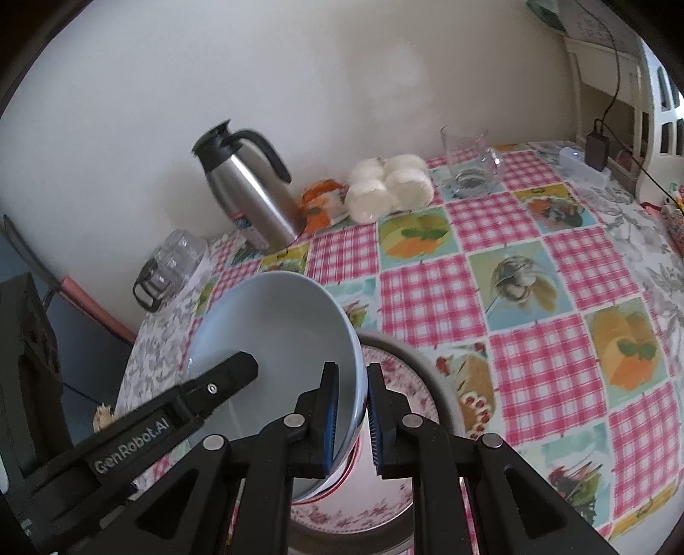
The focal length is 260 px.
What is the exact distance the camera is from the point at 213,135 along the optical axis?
332 mm

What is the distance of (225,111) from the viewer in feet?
1.421

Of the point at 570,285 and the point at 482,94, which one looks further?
the point at 482,94

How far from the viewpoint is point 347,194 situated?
406mm

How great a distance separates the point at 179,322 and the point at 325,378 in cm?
58.1

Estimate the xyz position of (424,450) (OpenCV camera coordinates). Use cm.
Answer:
(2.2, 4.2, 6.2)

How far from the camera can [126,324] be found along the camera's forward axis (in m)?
1.196

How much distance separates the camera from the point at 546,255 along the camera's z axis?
0.886 feet

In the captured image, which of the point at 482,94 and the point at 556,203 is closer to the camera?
the point at 556,203

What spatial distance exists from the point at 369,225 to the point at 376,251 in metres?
0.072

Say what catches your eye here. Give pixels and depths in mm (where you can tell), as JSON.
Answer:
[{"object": "pink floral plate", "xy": [402, 376], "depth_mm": 225}, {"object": "clear glass mug", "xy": [470, 158]}, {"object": "black charger", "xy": [597, 147]}]

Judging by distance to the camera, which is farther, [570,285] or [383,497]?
[570,285]

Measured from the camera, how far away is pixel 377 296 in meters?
0.350

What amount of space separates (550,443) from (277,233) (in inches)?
20.79

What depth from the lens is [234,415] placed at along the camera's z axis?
0.462 ft

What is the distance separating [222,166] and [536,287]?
507mm

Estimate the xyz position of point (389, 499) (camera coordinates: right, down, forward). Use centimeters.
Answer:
(3.6, 16.8, 17.3)

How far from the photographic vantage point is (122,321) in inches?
46.55
